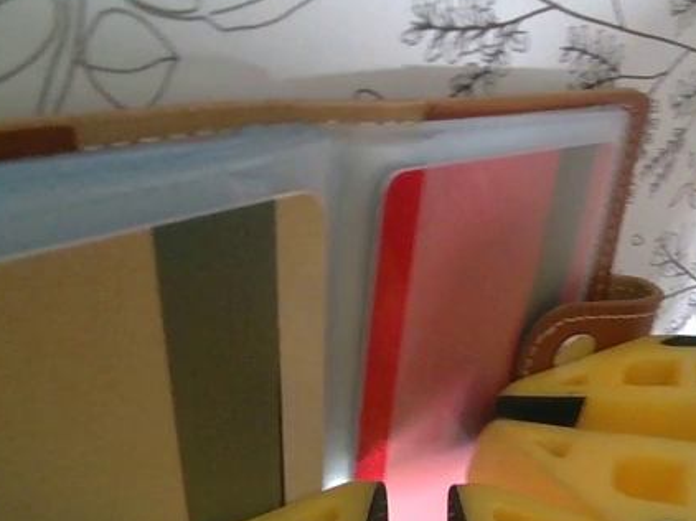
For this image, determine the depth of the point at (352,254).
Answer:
81 millimeters.
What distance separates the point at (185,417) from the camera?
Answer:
67 millimeters.
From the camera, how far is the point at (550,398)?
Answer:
111 millimeters.
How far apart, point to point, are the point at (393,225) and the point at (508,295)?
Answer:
34 millimeters.
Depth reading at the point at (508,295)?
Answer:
108 millimeters.
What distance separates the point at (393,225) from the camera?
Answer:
84 millimeters.
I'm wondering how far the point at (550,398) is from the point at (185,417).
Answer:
69 millimeters.
